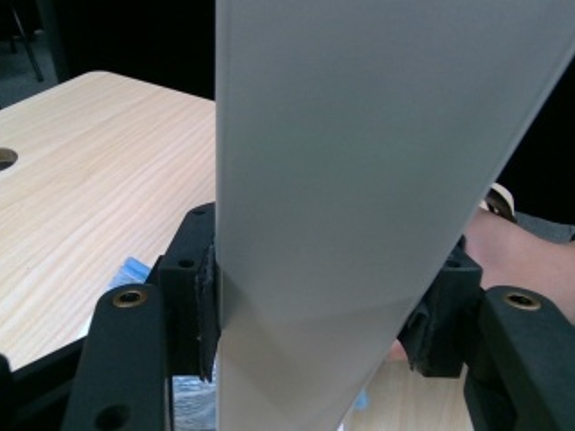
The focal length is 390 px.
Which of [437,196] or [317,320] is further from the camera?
[317,320]

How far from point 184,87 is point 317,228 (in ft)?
4.091

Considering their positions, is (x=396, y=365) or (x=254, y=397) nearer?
(x=254, y=397)

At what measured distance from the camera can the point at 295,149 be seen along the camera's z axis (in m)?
0.060

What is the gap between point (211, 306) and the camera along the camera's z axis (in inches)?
3.29

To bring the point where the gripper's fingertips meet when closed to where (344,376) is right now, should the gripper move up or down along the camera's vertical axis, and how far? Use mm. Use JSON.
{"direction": "down", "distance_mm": 33}

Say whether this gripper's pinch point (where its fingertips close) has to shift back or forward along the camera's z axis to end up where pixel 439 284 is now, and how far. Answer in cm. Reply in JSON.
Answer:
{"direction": "back", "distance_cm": 3.4}

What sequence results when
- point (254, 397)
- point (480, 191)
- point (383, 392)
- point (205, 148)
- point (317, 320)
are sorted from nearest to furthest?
point (480, 191), point (317, 320), point (254, 397), point (383, 392), point (205, 148)

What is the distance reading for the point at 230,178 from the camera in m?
0.065

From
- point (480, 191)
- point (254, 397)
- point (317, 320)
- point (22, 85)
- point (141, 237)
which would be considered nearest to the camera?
point (480, 191)

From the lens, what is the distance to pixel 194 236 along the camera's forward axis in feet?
0.292

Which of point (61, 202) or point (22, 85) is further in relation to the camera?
point (22, 85)

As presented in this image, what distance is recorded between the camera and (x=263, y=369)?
99 mm

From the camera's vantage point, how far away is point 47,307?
0.883 feet

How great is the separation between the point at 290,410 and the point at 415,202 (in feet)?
0.276

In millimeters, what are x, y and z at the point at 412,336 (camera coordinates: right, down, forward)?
(28, 27, 88)

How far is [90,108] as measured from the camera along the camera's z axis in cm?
48.5

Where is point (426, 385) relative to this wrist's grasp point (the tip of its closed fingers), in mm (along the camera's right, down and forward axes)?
(88, 105, 148)

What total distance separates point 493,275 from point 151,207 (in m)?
0.285

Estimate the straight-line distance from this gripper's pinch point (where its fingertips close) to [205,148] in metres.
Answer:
0.356

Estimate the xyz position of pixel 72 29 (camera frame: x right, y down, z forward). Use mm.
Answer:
(-717, -621, 1260)

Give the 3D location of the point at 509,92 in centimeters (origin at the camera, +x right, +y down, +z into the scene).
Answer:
(2.9, -1.6, 5.2)

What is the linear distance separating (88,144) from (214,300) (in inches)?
16.16

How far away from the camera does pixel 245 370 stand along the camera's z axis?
0.330ft

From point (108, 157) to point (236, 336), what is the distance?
14.98 inches

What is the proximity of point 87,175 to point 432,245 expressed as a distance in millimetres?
392

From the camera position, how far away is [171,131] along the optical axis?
1.523 ft
